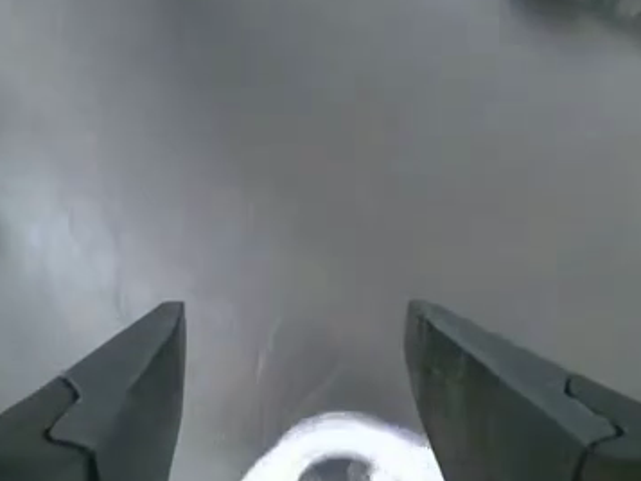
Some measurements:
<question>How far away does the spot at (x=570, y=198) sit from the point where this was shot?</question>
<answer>Maybe 265 mm.</answer>
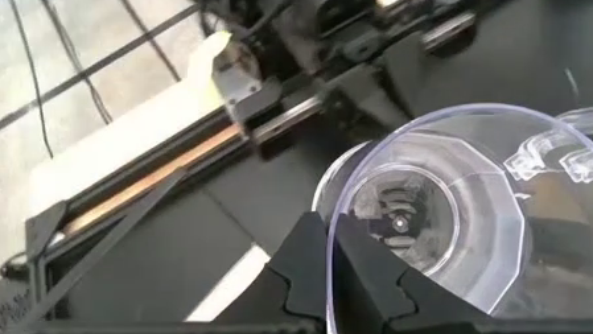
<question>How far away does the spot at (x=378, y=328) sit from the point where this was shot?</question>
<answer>Maybe 63 mm.</answer>
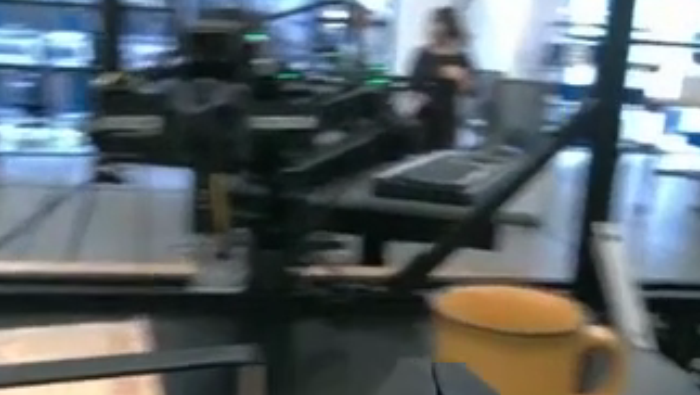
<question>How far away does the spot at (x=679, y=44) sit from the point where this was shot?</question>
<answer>Maybe 4525 mm.</answer>
